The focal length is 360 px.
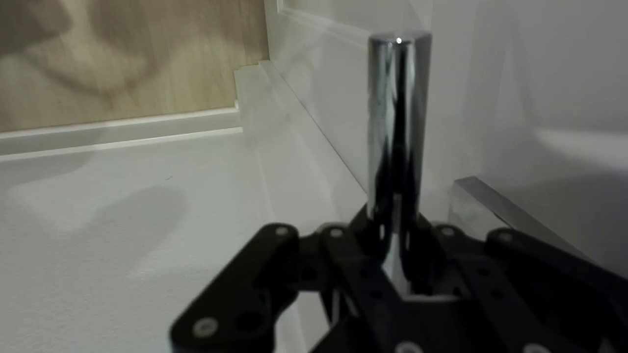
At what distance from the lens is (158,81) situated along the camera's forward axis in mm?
1008

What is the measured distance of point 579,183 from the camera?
13.4cm

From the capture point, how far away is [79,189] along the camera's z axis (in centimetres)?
70.4

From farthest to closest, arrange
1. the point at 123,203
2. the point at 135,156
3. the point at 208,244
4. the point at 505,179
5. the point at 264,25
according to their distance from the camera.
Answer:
the point at 264,25
the point at 135,156
the point at 123,203
the point at 208,244
the point at 505,179

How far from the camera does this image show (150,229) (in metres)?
0.56

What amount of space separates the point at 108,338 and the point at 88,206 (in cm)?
33.5

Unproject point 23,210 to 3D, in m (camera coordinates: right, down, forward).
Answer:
(-0.523, 0.059, 0.642)

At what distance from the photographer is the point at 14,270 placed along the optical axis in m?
0.49

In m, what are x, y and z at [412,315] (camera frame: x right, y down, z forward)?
(0.021, 0.030, 0.079)

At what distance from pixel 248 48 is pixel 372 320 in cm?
105.0

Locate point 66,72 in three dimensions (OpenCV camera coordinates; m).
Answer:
(-0.655, -0.275, 0.942)

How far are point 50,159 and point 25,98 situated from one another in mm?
220

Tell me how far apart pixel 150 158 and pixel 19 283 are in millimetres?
396

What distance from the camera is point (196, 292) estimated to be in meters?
0.44

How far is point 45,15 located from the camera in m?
0.88

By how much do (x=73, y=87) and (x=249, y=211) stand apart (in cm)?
72.1

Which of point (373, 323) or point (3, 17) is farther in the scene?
point (3, 17)

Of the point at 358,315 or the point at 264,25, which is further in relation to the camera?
the point at 264,25

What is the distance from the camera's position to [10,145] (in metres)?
0.92

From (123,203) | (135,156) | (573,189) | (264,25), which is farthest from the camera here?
(264,25)

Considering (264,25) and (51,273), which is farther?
(264,25)

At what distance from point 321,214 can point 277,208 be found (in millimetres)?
46

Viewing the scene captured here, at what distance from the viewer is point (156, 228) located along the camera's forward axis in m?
0.57
